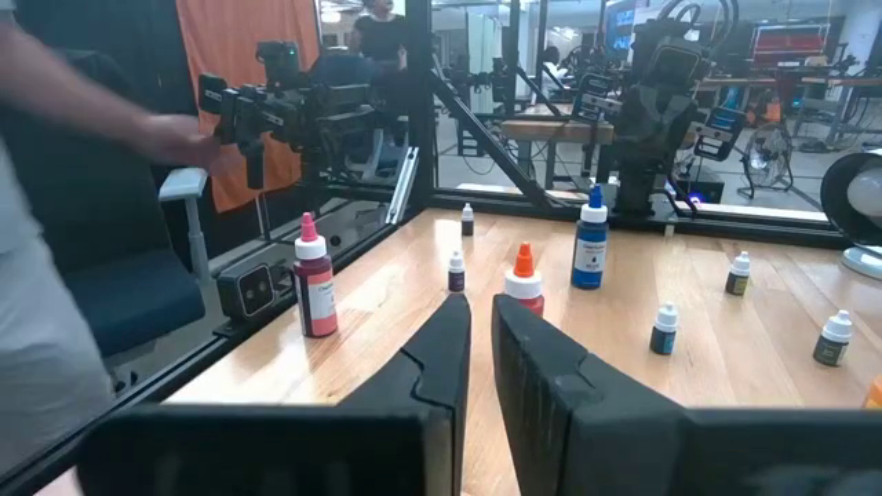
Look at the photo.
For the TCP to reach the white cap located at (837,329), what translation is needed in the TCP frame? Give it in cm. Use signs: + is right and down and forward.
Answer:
[32.1, 14.2, 22.6]
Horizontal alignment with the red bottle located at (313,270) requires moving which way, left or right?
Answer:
left
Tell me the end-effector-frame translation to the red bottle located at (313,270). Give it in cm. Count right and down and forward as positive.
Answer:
[-12.6, 10.8, 27.4]
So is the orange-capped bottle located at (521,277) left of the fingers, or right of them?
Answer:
right
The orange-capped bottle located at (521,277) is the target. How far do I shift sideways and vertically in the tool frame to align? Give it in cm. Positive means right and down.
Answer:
[4.8, 8.2]
